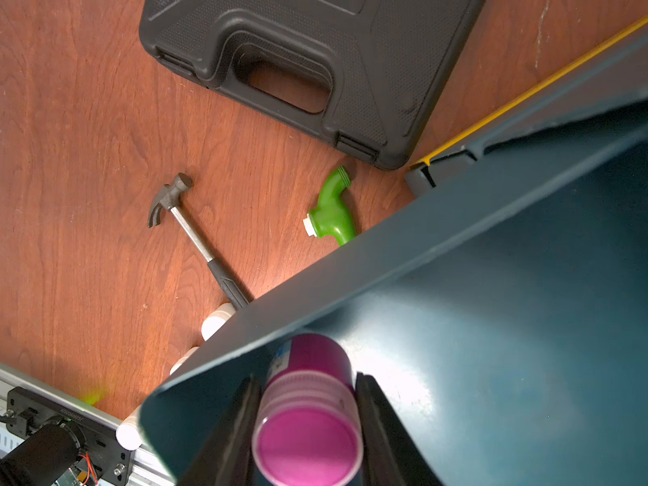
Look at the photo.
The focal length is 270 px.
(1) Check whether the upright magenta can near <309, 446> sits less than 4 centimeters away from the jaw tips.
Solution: yes
